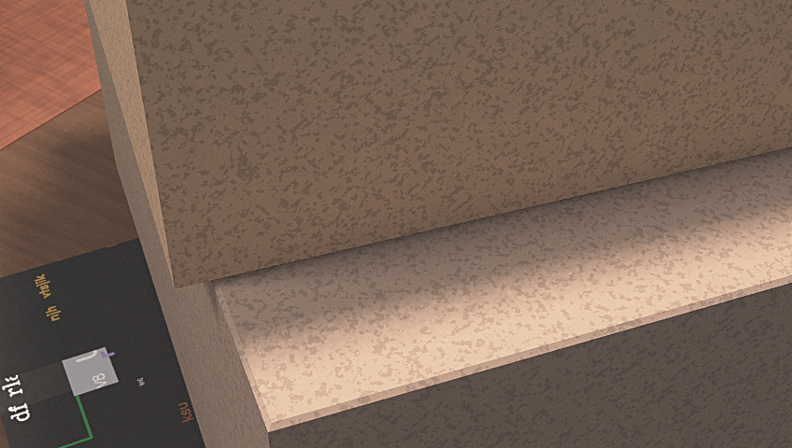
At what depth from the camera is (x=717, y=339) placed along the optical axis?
7.32 inches

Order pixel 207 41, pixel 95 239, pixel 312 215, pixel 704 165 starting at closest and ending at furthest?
1. pixel 207 41
2. pixel 312 215
3. pixel 704 165
4. pixel 95 239

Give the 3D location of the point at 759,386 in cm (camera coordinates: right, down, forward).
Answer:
(6.2, 2.8, 19.9)

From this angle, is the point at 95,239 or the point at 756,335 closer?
the point at 756,335

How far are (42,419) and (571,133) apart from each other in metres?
0.164

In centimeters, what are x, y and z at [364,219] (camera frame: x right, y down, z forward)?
(-0.5, -0.1, 18.4)

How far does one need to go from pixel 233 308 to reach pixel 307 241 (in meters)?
0.016

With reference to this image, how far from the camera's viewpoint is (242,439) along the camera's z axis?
0.195m

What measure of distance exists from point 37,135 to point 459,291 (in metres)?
0.253

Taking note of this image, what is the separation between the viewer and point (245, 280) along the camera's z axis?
0.183 metres

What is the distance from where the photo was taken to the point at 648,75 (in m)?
0.185

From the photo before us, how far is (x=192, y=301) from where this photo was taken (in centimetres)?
22.2

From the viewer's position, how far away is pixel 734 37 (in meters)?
0.186

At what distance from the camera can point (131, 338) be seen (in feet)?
1.010

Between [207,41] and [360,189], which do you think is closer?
[207,41]

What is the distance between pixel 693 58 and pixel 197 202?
0.265 feet

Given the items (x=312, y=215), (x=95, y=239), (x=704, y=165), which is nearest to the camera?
(x=312, y=215)

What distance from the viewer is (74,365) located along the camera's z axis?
0.301m

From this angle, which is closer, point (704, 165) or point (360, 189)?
point (360, 189)

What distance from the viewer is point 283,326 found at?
0.575ft

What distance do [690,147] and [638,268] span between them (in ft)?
0.089

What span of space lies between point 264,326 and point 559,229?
51 mm

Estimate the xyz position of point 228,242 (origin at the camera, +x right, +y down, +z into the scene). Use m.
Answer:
(-0.025, 0.003, 0.178)
